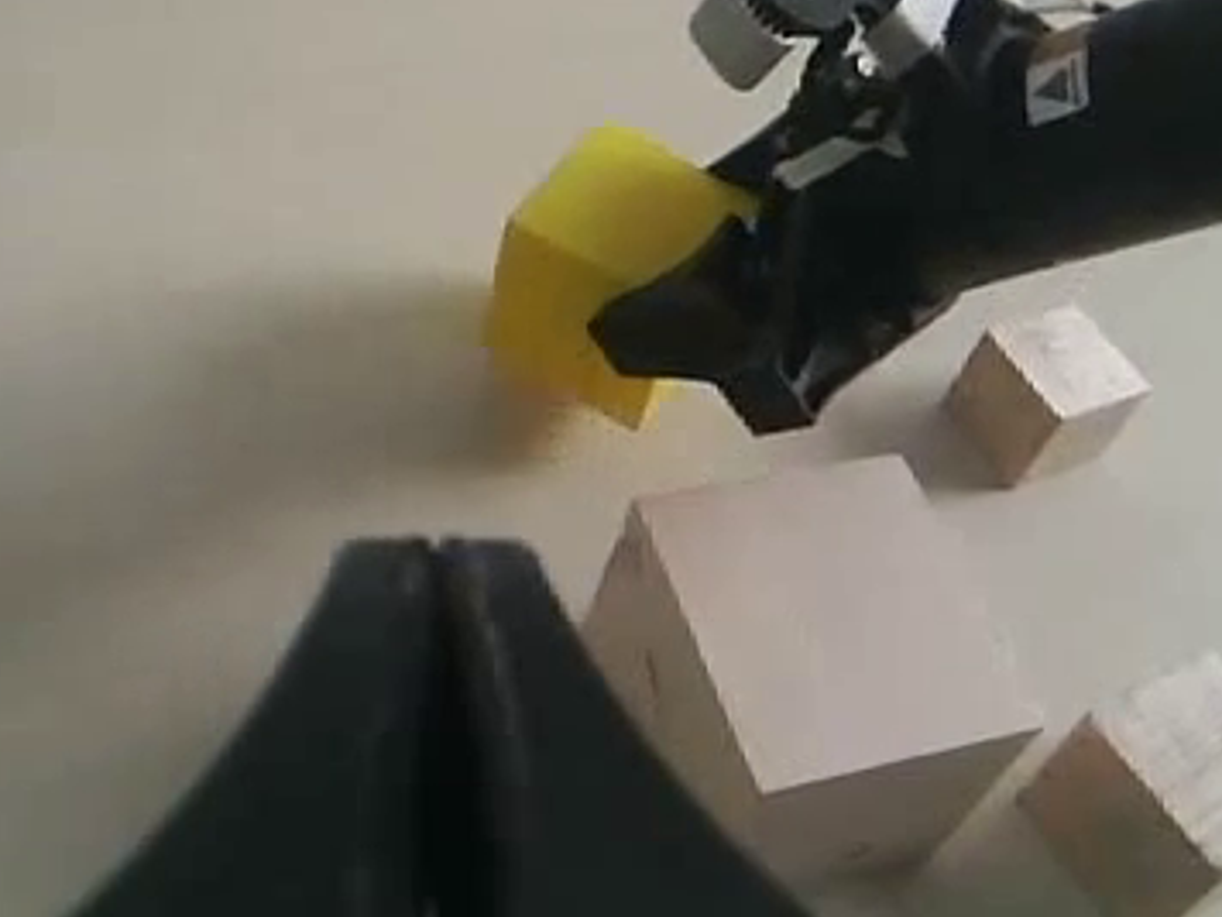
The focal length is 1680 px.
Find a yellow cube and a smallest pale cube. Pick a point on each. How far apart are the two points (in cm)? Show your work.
Yellow cube: pixel (626, 207), depth ≈ 52.3 cm
Smallest pale cube: pixel (1045, 393), depth ≈ 53.9 cm
Offset in the image plane ≈ 14.7 cm
Depth offset = 53.9 - 52.3 = 1.6 cm
Total distance = √(offset in the image plane² + depth offset²) = √(14.7² + 1.6²) = 14.8 cm
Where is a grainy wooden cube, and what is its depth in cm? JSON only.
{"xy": [1175, 788], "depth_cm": 43.7}
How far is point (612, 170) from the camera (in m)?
0.535
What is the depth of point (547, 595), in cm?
10.4
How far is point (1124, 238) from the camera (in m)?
0.379
